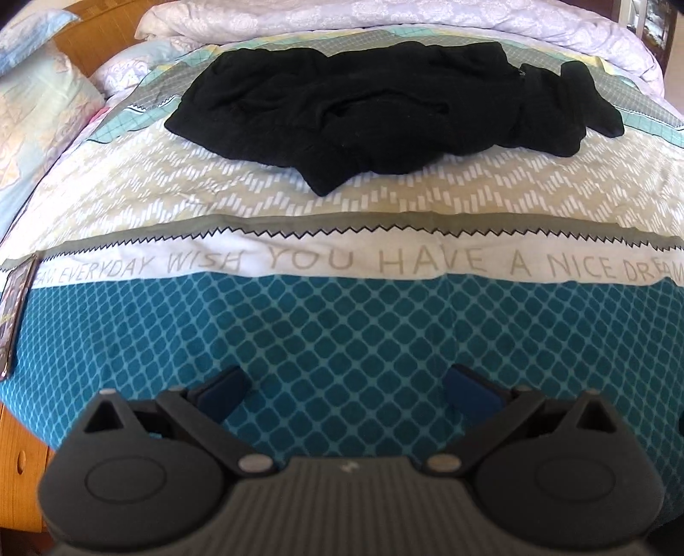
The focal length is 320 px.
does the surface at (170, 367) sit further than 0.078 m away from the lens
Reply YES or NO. YES
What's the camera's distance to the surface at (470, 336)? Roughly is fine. About 15 cm.
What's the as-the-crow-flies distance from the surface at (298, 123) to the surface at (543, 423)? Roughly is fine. About 28 cm apart.
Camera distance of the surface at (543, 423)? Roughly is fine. I'd estimate 8 cm.
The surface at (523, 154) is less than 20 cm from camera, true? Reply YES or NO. NO
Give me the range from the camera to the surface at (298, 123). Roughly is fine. I'd say 26 cm.
